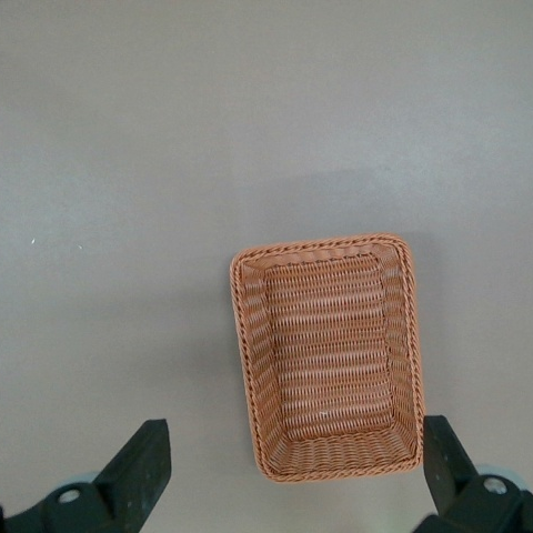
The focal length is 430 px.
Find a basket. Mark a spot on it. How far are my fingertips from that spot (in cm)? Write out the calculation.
Where the fingertips would meet: pixel (297, 424), depth: about 16.4 cm
Basket: pixel (327, 308), depth: about 63.8 cm
Ahead = object depth - fingertip depth = 63.8 - 16.4 = 47.4 cm
Right of the fingertips: about 1.2 cm
Down from the fingertips: about -0.1 cm
Distance = sqrt(ahead^2 + right^2 + down^2) = sqrt(47.4^2 + 1.2^2 + (-0.1)^2) = 47.4 cm
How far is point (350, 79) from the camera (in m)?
0.597
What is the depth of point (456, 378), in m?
0.648
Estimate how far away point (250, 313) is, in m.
0.603
